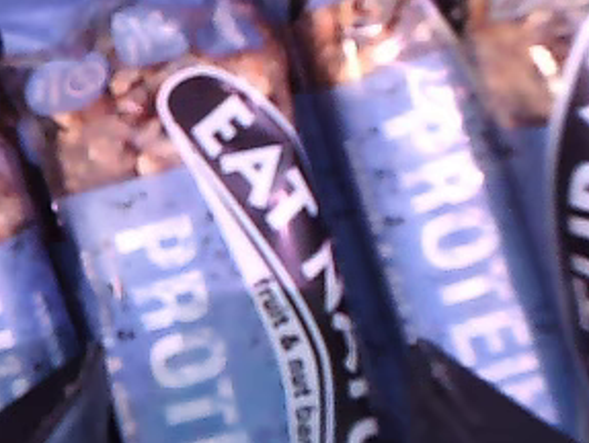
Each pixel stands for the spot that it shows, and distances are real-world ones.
the spot at column 321, row 130 distance from the spot at column 555, row 56	1.5 inches
lens-to-spot at column 555, row 56 distance	4.7 inches
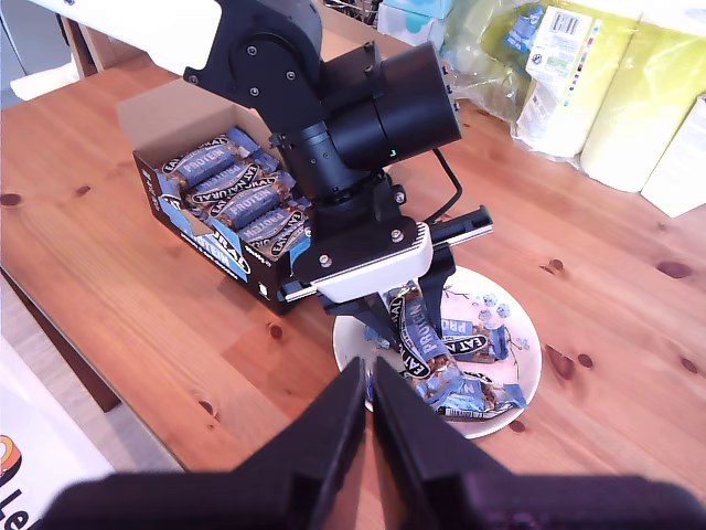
the spot at column 218, row 469 distance from the spot at column 595, row 431	13.1 inches
lens-to-spot at column 595, row 431 distance	18.0 inches
